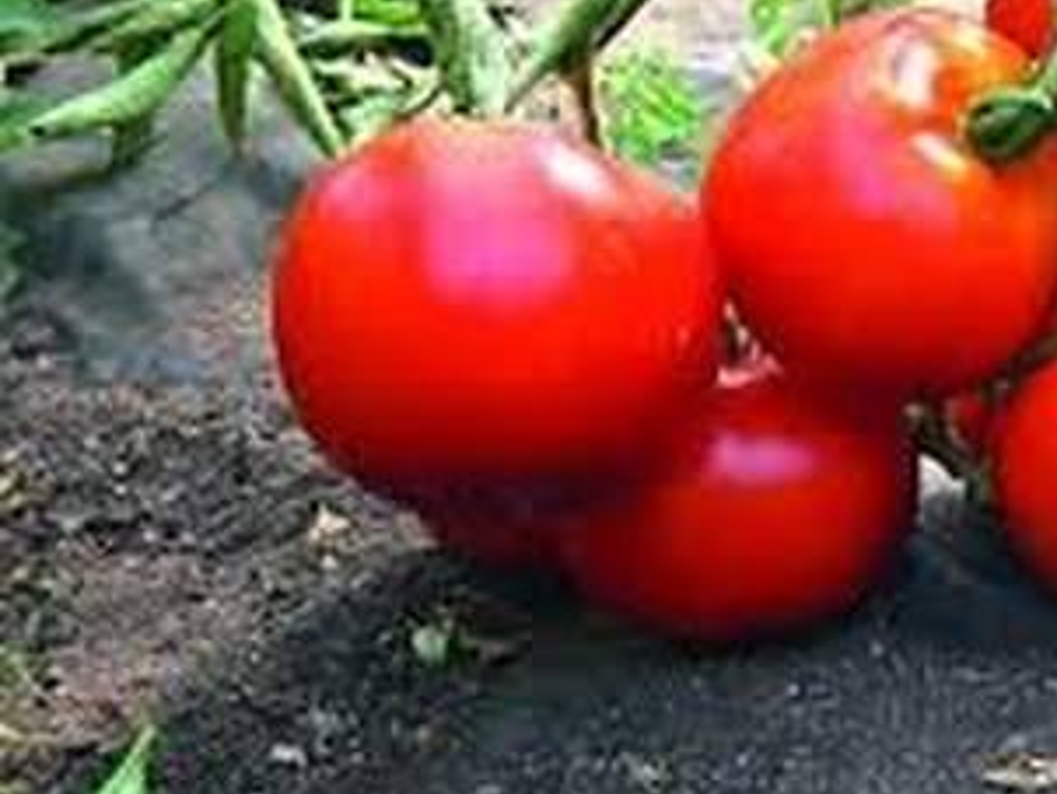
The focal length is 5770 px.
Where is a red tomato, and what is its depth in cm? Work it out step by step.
Location: (491, 309)
Endpoints: (274, 309), (719, 309)
Size in the image = 719 − 274 = 445 px
Real size ≈ 8.7 cm
Distance = focal length × real size / size in the image = 5770 × 8.7 / 445 = 112.8 cm
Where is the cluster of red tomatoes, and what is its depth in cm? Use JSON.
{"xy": [810, 351], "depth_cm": 116.5}
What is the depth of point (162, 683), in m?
1.242
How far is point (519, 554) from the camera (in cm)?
124.5
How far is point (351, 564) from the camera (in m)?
1.287
